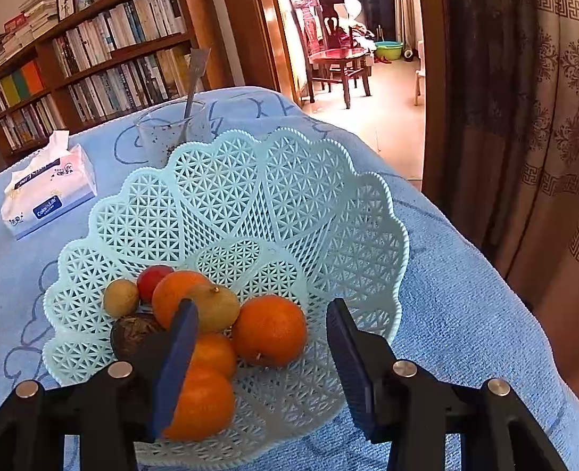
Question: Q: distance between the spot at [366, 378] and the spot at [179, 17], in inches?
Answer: Looks like 50.6 inches.

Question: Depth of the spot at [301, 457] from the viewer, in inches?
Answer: Depth: 5.2 inches.

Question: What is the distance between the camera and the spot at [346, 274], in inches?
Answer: 7.2 inches, roughly.

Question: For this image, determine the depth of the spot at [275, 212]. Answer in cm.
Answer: I'd estimate 23.3 centimetres.

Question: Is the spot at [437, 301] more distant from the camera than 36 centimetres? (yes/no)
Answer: No

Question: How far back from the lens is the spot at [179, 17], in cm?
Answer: It's about 96.1 centimetres away.

